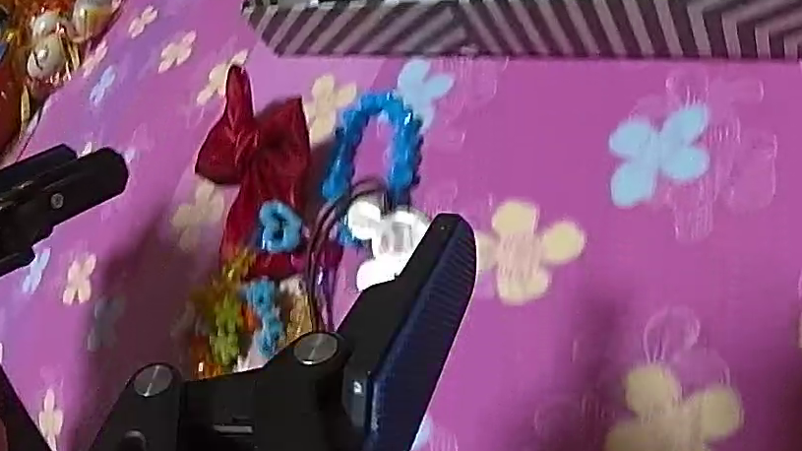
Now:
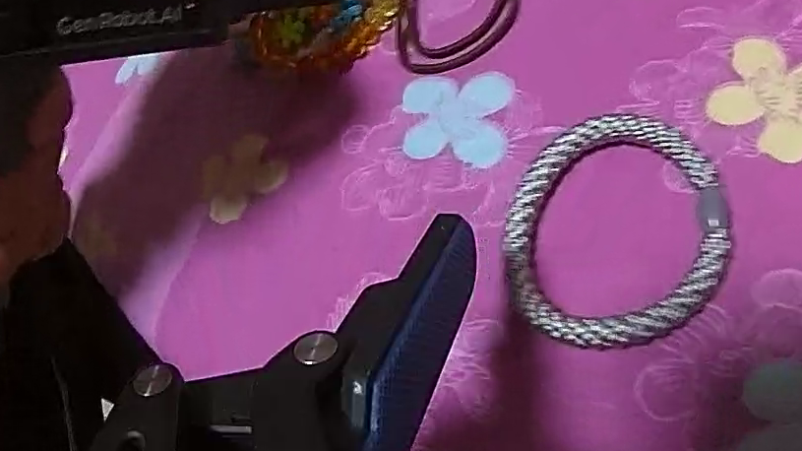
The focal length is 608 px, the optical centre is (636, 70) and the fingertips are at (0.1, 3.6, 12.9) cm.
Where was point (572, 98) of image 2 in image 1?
[483, 440]
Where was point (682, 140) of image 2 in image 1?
out of view
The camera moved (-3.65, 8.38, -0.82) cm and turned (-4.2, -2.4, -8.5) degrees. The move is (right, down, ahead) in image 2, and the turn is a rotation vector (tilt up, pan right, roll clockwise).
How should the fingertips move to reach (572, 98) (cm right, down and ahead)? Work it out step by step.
Match in image 1: (483, 440)
Lens distortion: too large to triangulate
Depth ≈ 17.4 cm
Right of the camera = (x - centre x) × depth / focal length = (572 - 636) × 17.4 / 608 = -1.8 cm
Down from the camera = (y - centre y) × depth / focal length = (98 - 70) × 17.4 / 608 = 0.8 cm
Offset = (right, down, depth) - fingertips = (-1.8, 0.8, 17.4) - (0.1, 3.6, 12.9) = (-1.9, -2.8, 4.5) cm
Would the fingertips close on that exact spot? no
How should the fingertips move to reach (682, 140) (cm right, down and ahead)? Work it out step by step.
Match in image 1: out of view, so can't triangulate
Depth ≈ 15.3 cm
Right of the camera = (x - centre x) × depth / focal length = (682 - 636) × 15.3 / 608 = 1.2 cm
Down from the camera = (y - centre y) × depth / focal length = (140 - 70) × 15.3 / 608 = 1.8 cm
Offset = (right, down, depth) - fingertips = (1.2, 1.8, 15.3) - (0.1, 3.6, 12.9) = (1.1, -1.8, 2.4) cm
Would the fingertips close on that exact spot? no
